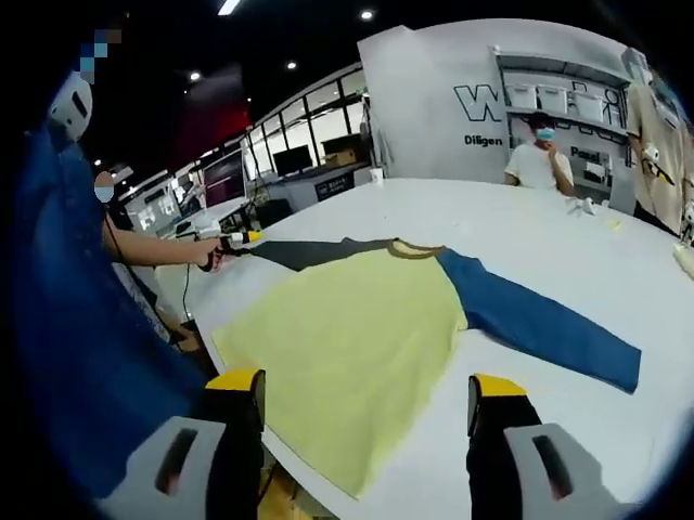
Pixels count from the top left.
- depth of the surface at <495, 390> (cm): 8
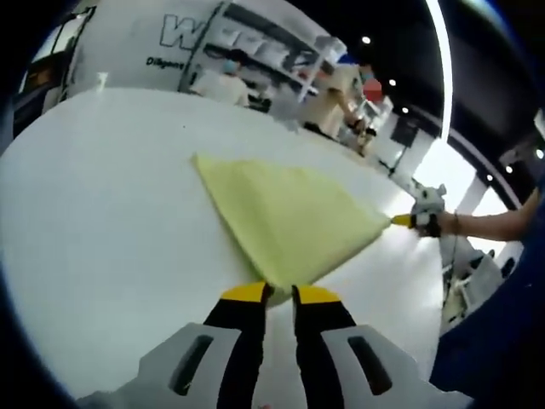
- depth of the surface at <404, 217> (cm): 34
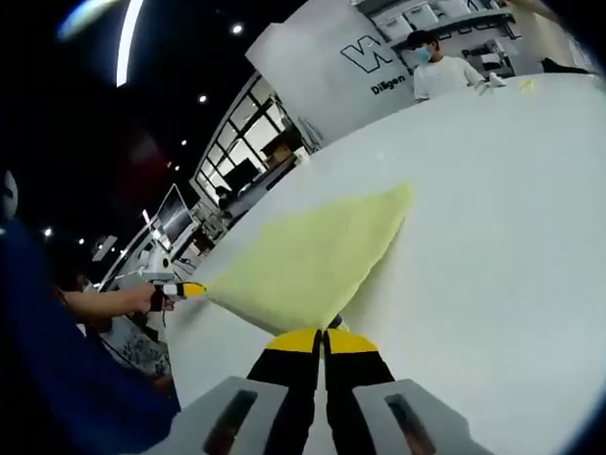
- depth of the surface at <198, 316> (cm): 36
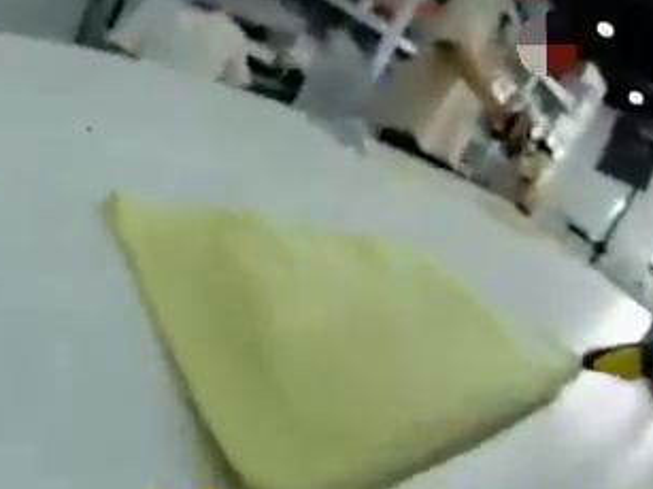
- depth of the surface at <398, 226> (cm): 56
